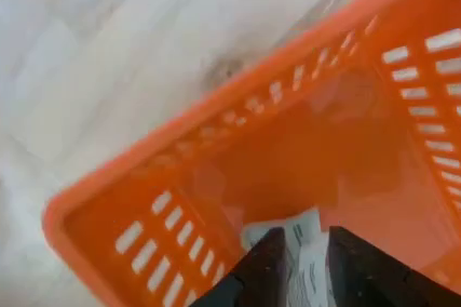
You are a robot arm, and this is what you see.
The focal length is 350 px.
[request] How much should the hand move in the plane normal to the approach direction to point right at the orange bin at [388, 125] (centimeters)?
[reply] Move the gripper 3.3 cm to the right and 2.9 cm up.
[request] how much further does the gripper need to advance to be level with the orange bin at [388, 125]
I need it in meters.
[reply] Still 0.032 m.
